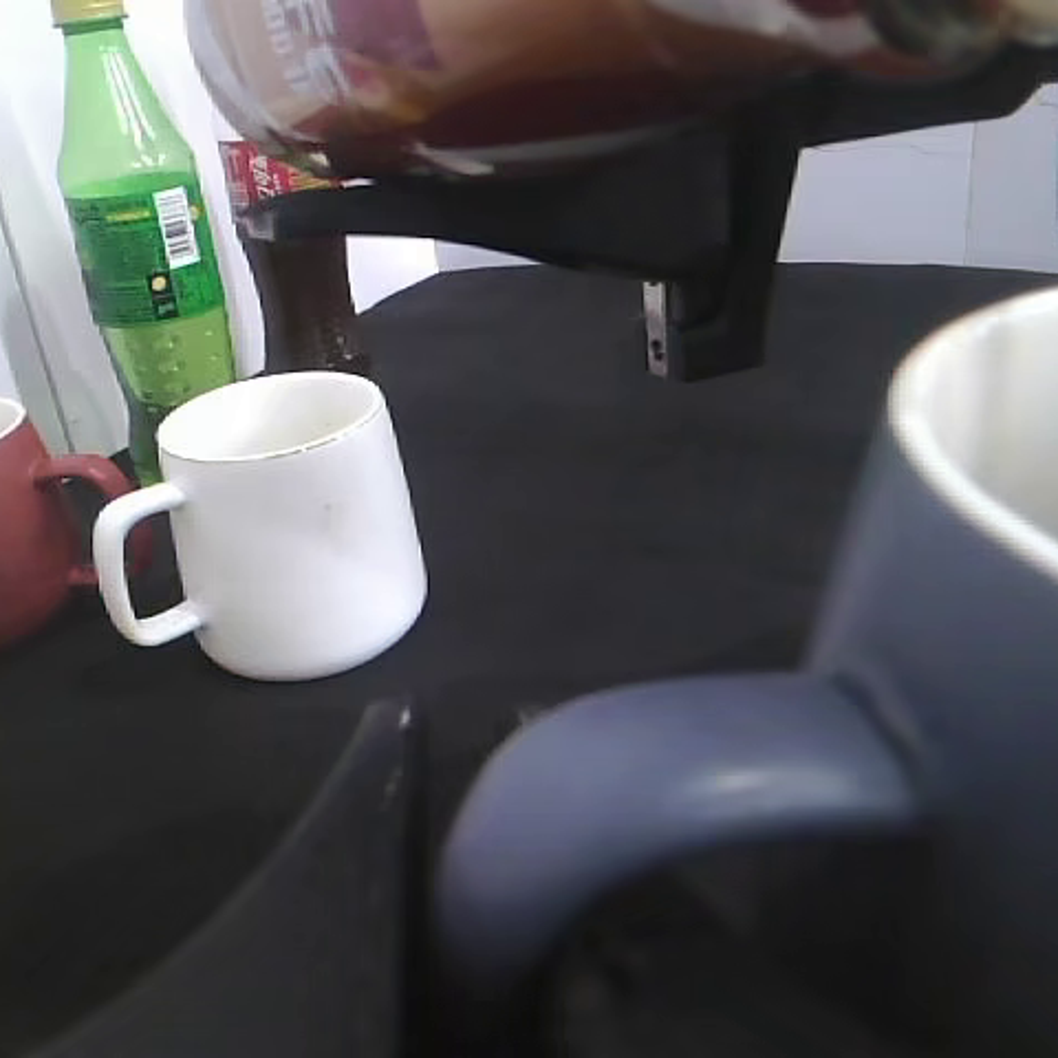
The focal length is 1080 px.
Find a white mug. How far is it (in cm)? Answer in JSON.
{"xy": [285, 494], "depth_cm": 35.8}
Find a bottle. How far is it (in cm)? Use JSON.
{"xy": [128, 175], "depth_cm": 47.8}
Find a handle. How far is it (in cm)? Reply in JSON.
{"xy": [162, 497], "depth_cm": 36.5}
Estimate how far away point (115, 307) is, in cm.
49.2
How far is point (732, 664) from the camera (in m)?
0.355
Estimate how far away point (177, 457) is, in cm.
36.4
